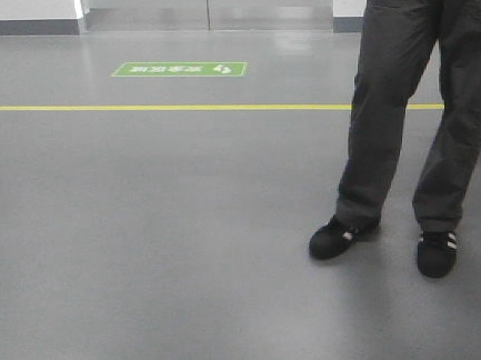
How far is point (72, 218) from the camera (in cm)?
183.9
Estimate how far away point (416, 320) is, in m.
1.333
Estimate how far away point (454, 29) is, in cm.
132.9
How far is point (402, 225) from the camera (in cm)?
171.0
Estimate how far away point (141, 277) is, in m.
1.508
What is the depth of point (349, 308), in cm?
137.6
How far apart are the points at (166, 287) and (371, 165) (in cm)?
64.3
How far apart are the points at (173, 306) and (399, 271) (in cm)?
61.2
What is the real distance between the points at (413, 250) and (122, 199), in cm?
99.2
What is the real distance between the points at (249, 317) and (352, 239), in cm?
39.2
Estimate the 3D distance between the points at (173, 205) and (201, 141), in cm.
52.7
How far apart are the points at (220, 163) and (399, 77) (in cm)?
92.5
